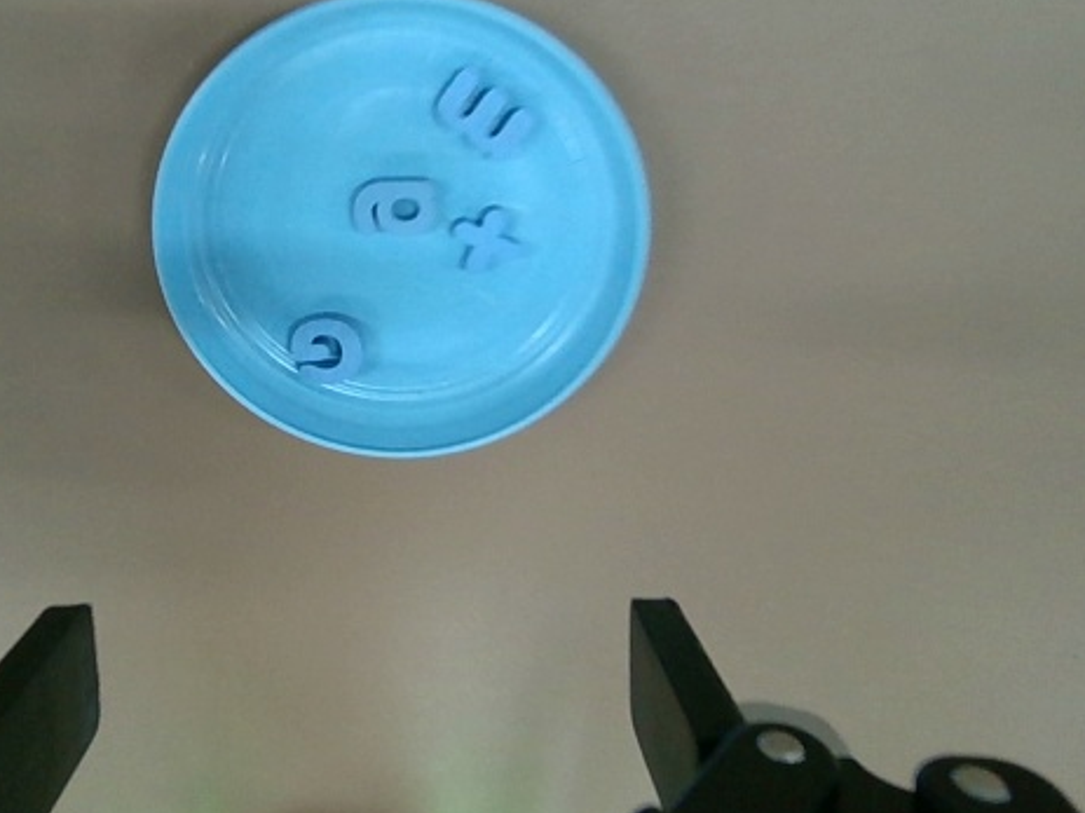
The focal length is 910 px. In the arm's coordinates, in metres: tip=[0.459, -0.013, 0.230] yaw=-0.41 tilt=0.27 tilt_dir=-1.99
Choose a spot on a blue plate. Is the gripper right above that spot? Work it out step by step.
Blue plate: pixel (404, 214)
Spot straight below the gripper: (391, 225)
Error right in the picture ≈ 0.006 m
Error up in the picture ≈ 0.004 m
Picture right, in the arm's axes = (cos(yaw), sin(yaw)) = (cos(-0.41), sin(-0.41)) = (0.917, -0.399)
Picture up, in the arm's axes = (-sin(yaw), cos(yaw)) = (0.399, 0.917)
Move = error right × picture right + error up × picture up = 0.006 × (0.917, -0.399) + 0.004 × (0.399, 0.917) = (0.007, 0.001) m
Goal = tip + move = (0.459, -0.013) + (0.007, 0.001) = (0.466, -0.012) m
Distance to move = √(0.007² + 0.001²) = 0.007 m
Lined up (within 0.02 m)? 0.007 < 0.02, so yes
